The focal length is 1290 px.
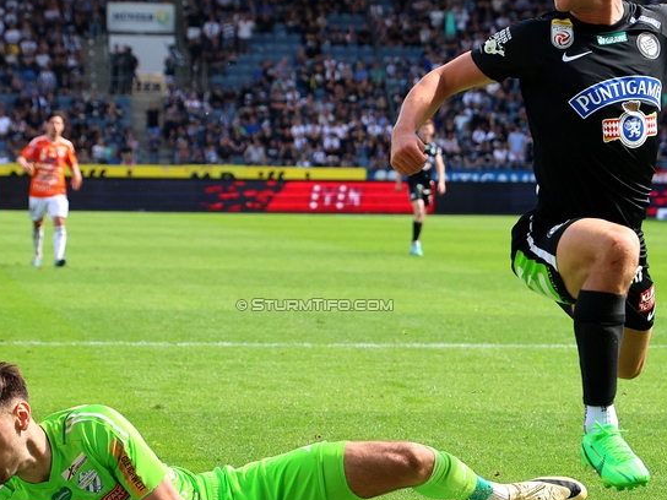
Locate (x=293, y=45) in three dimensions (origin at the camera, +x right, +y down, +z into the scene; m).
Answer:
(-1.48, -7.53, 47.91)

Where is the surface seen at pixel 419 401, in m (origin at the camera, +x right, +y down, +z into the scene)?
(0.59, 1.03, 8.69)

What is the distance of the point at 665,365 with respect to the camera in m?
10.6

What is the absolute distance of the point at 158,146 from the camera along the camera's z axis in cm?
4239

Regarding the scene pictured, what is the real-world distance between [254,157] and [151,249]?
1822 centimetres

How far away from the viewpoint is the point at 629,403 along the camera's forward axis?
8741 mm

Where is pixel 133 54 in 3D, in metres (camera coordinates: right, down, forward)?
(-7.21, -7.03, 46.56)

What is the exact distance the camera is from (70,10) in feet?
155

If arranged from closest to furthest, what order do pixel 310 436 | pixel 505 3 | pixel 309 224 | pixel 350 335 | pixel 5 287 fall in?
pixel 310 436
pixel 350 335
pixel 5 287
pixel 309 224
pixel 505 3

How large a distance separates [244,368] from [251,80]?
119 ft

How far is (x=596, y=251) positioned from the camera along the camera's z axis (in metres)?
4.94

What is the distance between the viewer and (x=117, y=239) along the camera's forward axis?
1018 inches

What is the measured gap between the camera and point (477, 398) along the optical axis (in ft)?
29.0

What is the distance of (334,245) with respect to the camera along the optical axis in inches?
989

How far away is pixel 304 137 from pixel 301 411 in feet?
116

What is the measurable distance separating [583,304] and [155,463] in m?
1.79

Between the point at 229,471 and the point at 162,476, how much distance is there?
470mm

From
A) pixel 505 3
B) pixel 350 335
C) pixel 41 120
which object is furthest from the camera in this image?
pixel 505 3

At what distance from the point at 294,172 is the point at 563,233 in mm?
34564

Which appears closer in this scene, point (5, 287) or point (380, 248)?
point (5, 287)

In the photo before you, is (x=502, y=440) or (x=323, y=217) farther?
(x=323, y=217)

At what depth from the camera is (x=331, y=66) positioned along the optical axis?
152 feet

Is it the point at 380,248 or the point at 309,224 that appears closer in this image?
the point at 380,248
